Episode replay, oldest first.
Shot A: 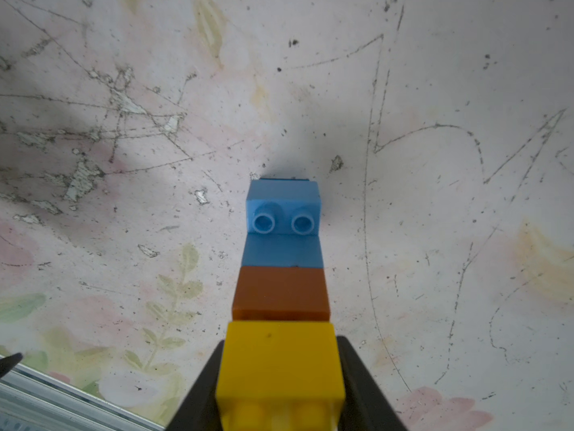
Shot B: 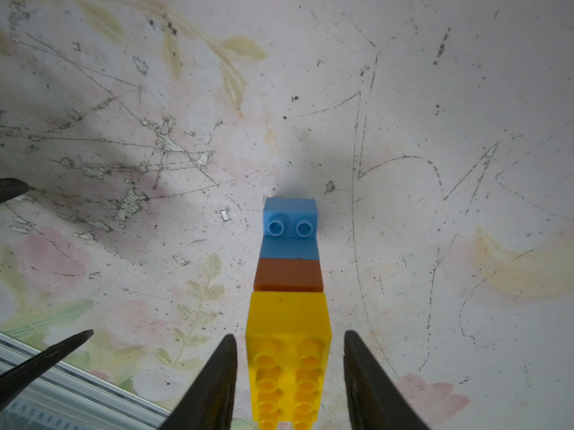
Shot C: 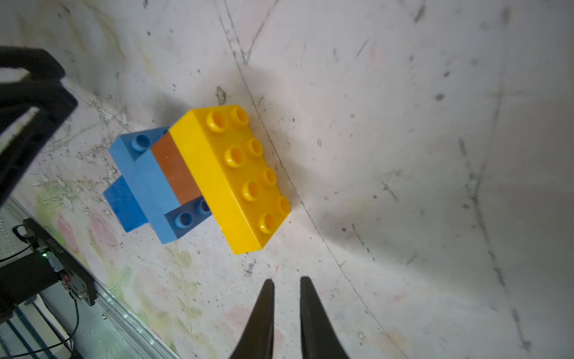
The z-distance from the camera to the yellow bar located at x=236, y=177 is 9.2 cm.
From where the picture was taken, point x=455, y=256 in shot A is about 19.7 cm away.
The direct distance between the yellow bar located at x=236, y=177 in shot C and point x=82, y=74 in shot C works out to 17.5 cm.
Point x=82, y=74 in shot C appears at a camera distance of 16.2 cm.
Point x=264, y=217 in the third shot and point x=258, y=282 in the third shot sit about 8.0 cm from each other.
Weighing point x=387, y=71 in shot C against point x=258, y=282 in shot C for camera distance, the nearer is point x=387, y=71 in shot C.
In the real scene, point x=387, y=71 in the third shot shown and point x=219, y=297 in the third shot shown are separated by 19.9 cm, point to point.
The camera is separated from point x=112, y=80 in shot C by 14.8 cm.
